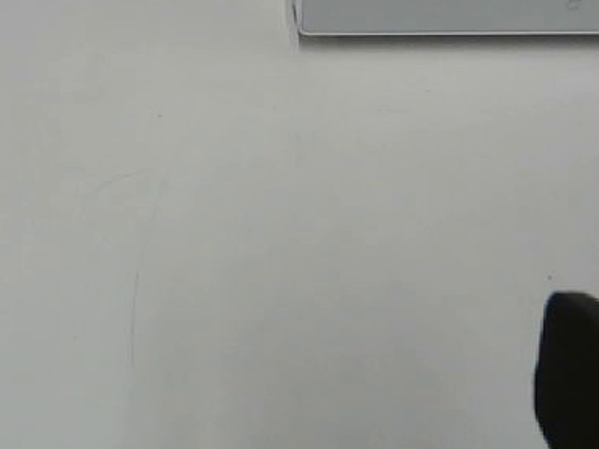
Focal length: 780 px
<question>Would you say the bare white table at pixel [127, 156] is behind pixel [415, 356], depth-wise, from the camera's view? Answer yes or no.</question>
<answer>yes</answer>
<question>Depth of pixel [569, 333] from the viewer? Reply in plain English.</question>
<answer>Estimated at 11.6cm.</answer>
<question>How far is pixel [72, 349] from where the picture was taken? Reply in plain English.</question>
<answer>Maybe 39.5cm.</answer>
